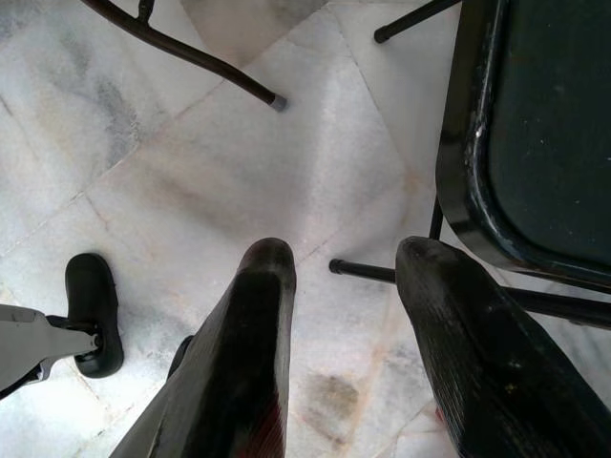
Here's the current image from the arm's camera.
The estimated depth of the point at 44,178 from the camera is 632 millimetres.
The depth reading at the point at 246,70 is 662 millimetres.
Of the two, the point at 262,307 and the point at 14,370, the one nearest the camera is the point at 262,307.
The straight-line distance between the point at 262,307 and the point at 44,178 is 712 millimetres.
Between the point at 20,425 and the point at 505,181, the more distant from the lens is the point at 20,425.
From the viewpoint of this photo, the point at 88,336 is 536 millimetres away.
